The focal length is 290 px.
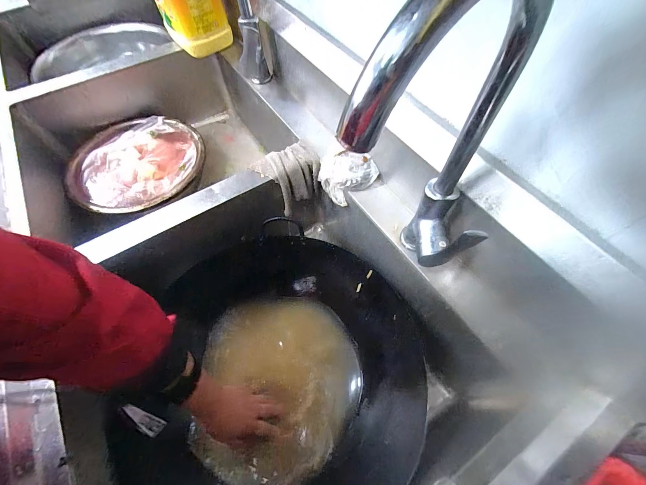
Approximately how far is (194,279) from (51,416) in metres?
0.276

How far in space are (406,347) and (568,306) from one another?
0.840 ft

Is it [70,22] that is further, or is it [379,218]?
[70,22]

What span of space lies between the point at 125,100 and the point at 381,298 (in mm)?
933

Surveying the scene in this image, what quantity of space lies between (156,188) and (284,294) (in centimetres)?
43.2

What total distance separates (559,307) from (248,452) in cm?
52.9

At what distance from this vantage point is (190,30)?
2.387 feet

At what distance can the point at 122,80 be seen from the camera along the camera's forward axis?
32.66 inches

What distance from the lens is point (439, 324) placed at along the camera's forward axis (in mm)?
497

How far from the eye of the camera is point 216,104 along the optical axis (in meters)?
1.007

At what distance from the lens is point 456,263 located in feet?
1.554

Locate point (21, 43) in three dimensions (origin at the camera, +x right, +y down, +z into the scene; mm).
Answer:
(-1023, -677, 973)

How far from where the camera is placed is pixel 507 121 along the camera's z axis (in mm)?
322

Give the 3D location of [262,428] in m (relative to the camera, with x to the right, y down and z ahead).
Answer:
(-0.108, 0.330, 0.509)

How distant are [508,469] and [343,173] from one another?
47.5 cm

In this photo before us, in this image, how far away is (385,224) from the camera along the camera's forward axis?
0.508m

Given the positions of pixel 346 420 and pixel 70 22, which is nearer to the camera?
pixel 346 420

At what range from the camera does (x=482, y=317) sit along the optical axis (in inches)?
18.77

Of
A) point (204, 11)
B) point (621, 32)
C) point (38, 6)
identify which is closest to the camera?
point (621, 32)

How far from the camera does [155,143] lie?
81.3 cm

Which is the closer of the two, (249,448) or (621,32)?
(621,32)

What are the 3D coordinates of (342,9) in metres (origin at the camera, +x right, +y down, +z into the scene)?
(0.048, -0.562, 0.689)

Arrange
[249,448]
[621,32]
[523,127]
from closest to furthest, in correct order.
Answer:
1. [621,32]
2. [523,127]
3. [249,448]
